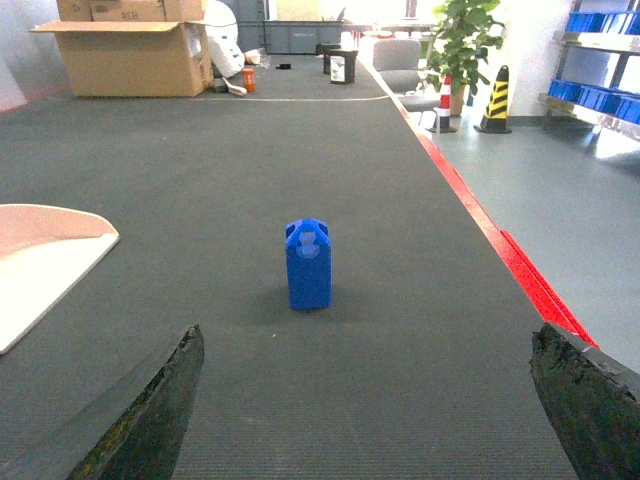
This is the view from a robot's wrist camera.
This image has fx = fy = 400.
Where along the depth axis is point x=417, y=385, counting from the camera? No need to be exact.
35 cm
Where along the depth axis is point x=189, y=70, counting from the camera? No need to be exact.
145 cm
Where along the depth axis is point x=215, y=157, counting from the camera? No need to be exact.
89 cm
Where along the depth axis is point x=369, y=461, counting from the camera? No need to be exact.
29 cm
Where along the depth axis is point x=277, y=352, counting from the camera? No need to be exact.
38 cm
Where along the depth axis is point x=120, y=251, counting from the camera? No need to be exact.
55 cm
